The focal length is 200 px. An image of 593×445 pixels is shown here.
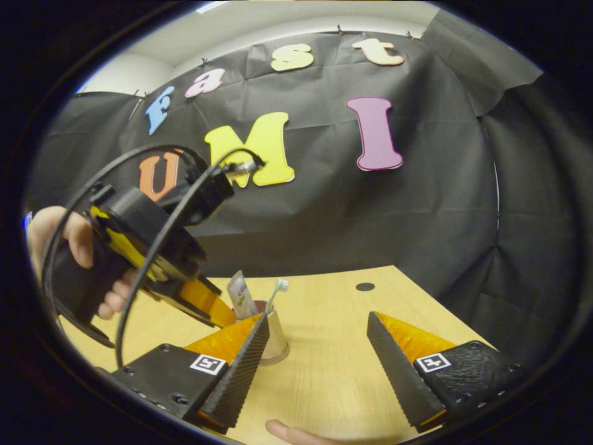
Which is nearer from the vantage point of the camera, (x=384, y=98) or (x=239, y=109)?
(x=384, y=98)

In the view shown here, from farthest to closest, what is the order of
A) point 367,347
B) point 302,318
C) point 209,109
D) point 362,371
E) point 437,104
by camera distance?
1. point 209,109
2. point 437,104
3. point 302,318
4. point 367,347
5. point 362,371

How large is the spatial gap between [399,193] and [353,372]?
1.954 ft

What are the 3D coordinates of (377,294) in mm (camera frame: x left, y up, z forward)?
(-206, -212, 448)

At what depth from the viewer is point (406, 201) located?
586 mm

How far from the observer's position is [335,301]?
0.451 metres

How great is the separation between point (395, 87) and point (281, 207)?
27.69 inches

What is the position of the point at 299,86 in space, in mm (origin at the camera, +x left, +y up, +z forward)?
(8, 629, 626)

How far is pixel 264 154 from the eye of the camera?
668 millimetres

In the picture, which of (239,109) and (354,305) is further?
(239,109)

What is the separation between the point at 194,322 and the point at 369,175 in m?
0.702

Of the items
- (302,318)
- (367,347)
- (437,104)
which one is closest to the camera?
(367,347)

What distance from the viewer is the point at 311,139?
62.8cm

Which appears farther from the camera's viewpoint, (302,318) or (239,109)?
(239,109)

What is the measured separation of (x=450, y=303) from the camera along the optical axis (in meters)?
0.574

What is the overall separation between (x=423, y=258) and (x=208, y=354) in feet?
2.382

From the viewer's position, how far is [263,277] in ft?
2.366

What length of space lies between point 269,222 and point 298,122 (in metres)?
0.428

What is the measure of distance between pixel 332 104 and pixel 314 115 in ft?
0.292

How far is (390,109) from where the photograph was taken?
1.770 ft

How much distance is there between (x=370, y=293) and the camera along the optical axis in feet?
1.521

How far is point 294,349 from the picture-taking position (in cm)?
28.2

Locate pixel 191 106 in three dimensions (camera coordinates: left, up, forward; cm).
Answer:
(54.2, 64.7, 71.0)
